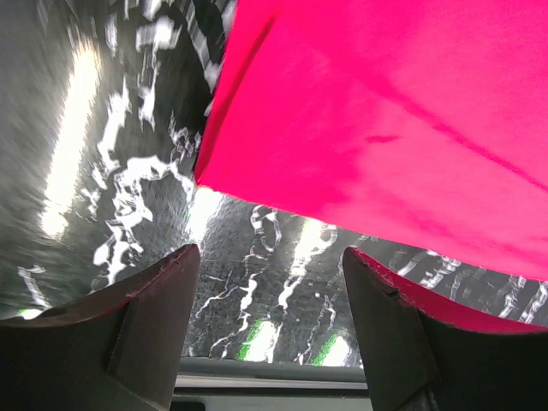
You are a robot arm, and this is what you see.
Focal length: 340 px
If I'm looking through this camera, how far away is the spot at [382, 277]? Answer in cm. 10.2cm
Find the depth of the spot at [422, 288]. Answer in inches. 3.7in
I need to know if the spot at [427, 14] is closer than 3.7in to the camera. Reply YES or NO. NO
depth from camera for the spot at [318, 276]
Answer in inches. 11.3in
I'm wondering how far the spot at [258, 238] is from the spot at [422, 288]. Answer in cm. 16.9cm
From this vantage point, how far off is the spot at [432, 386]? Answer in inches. 2.6in
